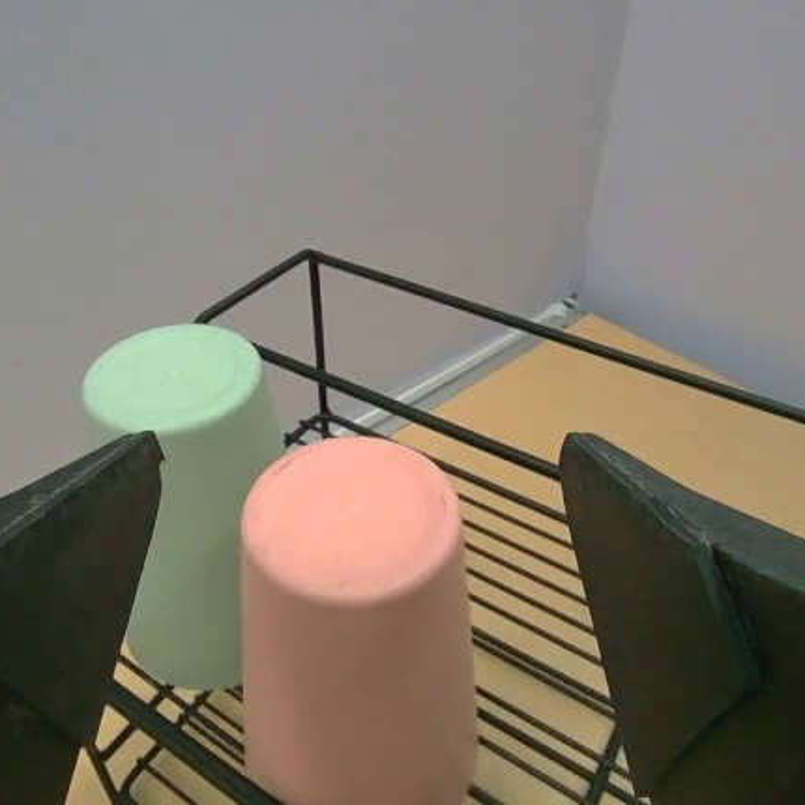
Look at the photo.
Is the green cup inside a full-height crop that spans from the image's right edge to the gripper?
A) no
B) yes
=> A)
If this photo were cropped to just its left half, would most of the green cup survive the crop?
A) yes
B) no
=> A)
